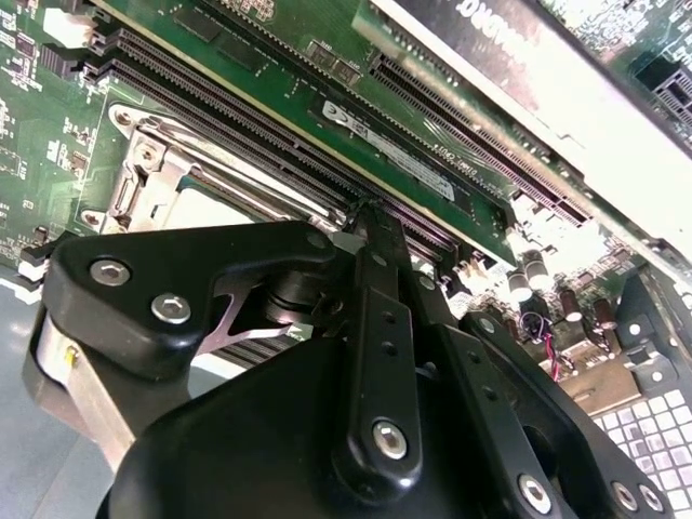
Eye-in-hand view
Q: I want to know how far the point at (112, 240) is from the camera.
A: 8.2 centimetres
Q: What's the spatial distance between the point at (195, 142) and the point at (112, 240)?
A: 7.6 centimetres
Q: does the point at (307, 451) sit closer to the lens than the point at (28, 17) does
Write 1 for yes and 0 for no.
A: 1
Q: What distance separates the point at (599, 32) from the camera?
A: 11.3 centimetres
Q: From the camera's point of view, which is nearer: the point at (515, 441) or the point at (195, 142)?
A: the point at (515, 441)
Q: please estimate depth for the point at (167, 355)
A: 7.0 centimetres
